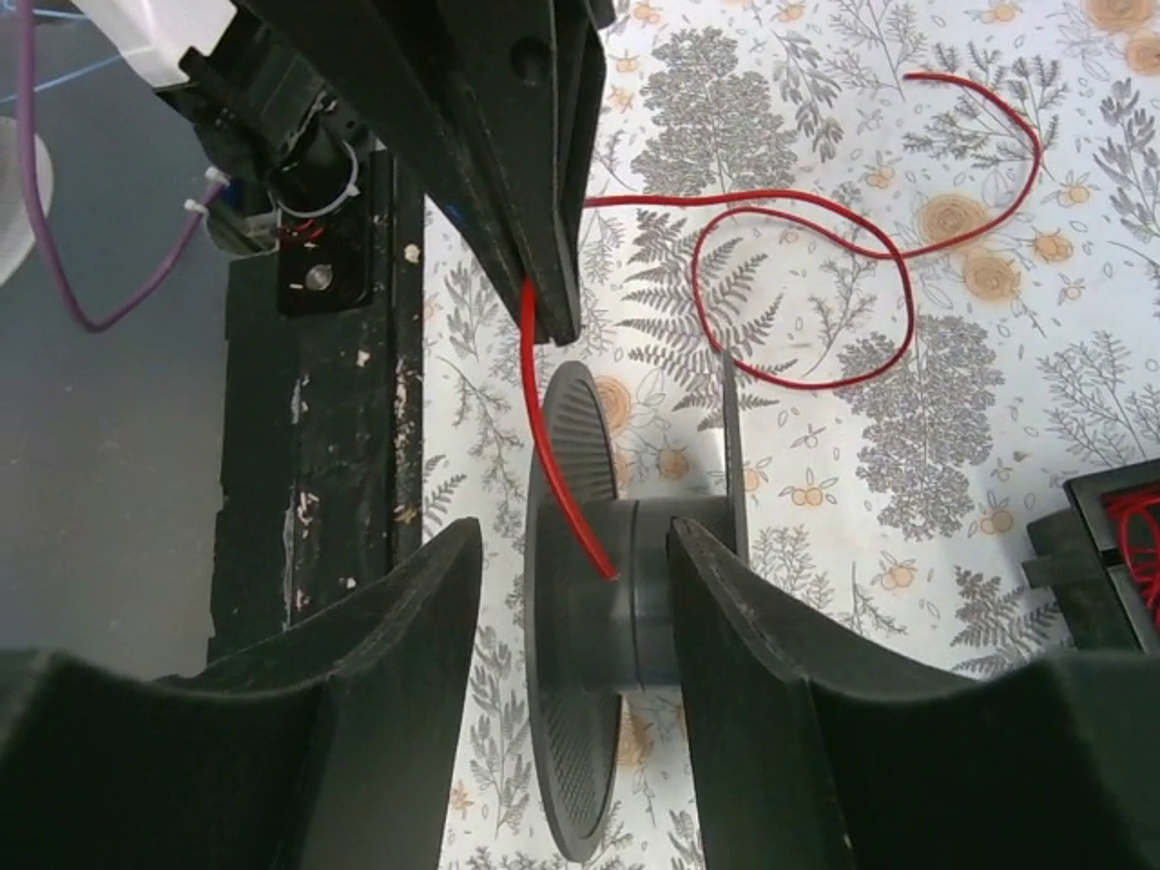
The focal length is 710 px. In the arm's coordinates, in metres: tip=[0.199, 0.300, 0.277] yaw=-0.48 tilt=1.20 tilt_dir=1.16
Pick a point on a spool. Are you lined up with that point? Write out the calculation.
Spool: pixel (599, 635)
Going straight down, the gripper lands at: (632, 592)
Error right in the picture ≈ -0.012 m
Error up in the picture ≈ -0.014 m
Picture right, in the arm's axes = (cos(yaw), sin(yaw)) = (cos(-0.48), sin(-0.48)) = (0.887, -0.462)
Picture up, in the arm's axes = (-sin(yaw), cos(yaw)) = (0.462, 0.887)
Move = error right * picture right + error up * picture up = -0.012 * (0.887, -0.462) + (-0.014) * (0.462, 0.887) = (-0.017, -0.007) m
Goal = tip + move = (0.199, 0.300) + (-0.017, -0.007) = (0.182, 0.293) m
Distance to move = sqrt((-0.017)^2 + (-0.007)^2) = 0.018 m
Lined up (within 0.02 m)? 0.018 < 0.02, so yes
